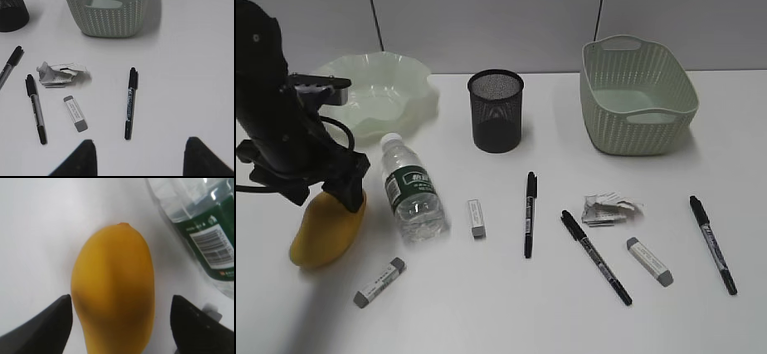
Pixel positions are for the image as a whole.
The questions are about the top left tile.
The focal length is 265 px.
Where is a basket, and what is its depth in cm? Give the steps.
Position in the image: (106, 10)
Edge pixels: (70, 10), (145, 10)
Size in the image = 145 − 70 = 75 px
True size ≈ 13.2 cm
Distance = focal length × true size ÷ size in the image = 265 × 13.2 ÷ 75 = 46.6 cm
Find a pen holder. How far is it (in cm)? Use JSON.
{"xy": [2, 6], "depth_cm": 49.3}
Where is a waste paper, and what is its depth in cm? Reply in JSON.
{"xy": [61, 74], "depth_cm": 44.4}
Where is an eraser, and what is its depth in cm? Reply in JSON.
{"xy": [76, 114], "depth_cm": 39.3}
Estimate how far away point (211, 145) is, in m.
0.372
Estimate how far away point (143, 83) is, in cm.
44.4
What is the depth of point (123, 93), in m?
0.432
